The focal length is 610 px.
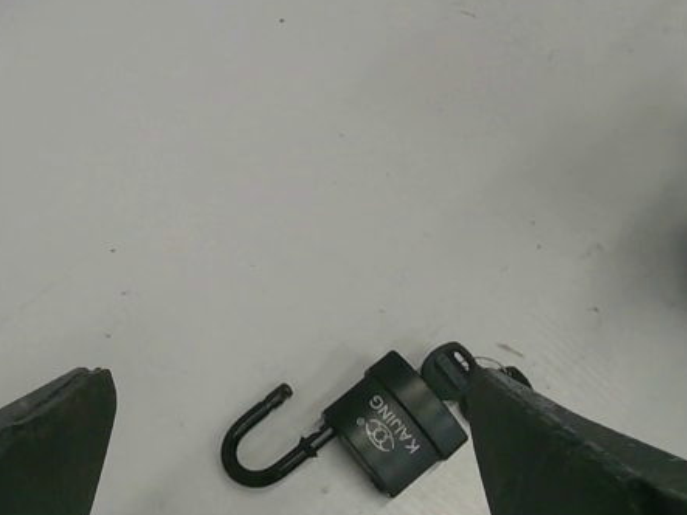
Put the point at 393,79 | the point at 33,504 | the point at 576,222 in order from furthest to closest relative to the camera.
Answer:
1. the point at 393,79
2. the point at 576,222
3. the point at 33,504

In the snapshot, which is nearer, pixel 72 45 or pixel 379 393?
pixel 379 393

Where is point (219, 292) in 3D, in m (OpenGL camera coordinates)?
(-0.071, -0.020, -0.343)

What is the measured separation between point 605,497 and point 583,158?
1.170 feet

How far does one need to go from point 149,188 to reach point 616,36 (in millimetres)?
349

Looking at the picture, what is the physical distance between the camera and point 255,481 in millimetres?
283

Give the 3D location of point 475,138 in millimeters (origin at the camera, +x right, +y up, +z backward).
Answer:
(85, 76, -412)

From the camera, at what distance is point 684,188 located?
0.400m

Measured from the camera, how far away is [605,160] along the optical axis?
409mm

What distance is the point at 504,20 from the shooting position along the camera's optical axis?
0.470 m

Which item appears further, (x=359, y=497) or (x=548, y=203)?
(x=548, y=203)

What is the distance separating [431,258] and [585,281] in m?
0.088

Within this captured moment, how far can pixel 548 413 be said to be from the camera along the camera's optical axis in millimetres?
112

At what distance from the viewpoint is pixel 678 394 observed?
33.0cm

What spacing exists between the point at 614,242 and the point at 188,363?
0.850 ft

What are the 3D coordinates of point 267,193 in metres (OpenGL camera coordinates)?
(-0.048, 0.039, -0.380)

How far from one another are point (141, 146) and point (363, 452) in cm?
24.4

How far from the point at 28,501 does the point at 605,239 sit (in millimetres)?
354

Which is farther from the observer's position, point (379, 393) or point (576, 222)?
point (576, 222)

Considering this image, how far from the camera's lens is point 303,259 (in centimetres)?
35.7

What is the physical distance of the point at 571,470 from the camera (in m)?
0.095

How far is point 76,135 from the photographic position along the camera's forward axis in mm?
394

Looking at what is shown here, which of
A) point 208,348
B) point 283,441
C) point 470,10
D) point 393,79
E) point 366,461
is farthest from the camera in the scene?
point 470,10
